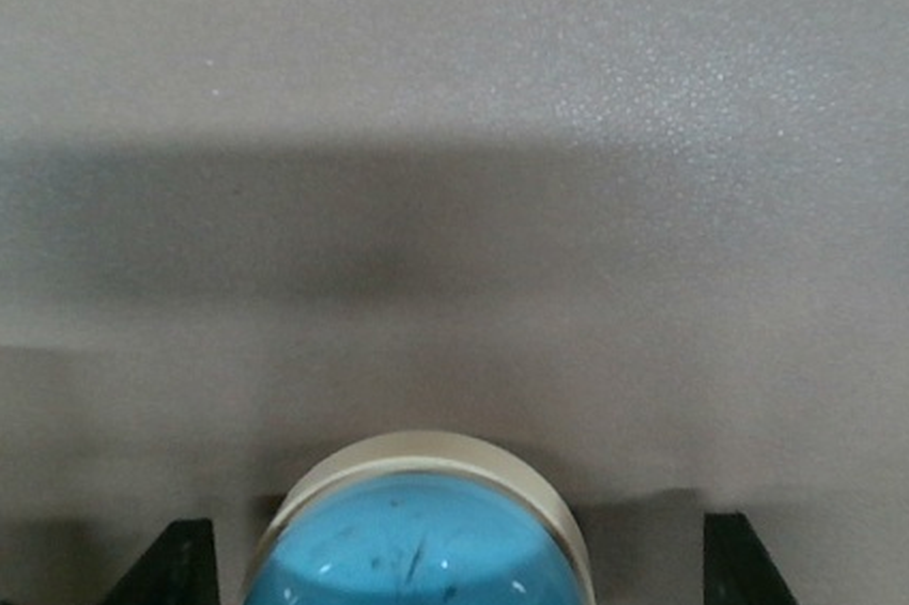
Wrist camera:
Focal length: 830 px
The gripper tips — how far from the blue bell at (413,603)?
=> Approx. 1.6 in.
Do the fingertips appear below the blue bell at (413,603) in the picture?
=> No.
